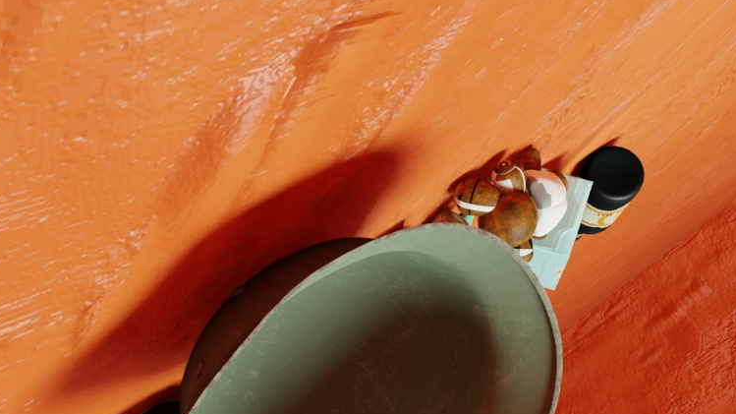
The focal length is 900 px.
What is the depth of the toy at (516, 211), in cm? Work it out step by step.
Opposite edges: (536, 148), (470, 225)
True size ≈ 8.1 cm
Size in pixels = √((536 − 470)² + (225 − 148)²) = 101 px
Depth = focal length × true size / size in pixels = 900 × 8.1 / 101 = 72.2 cm
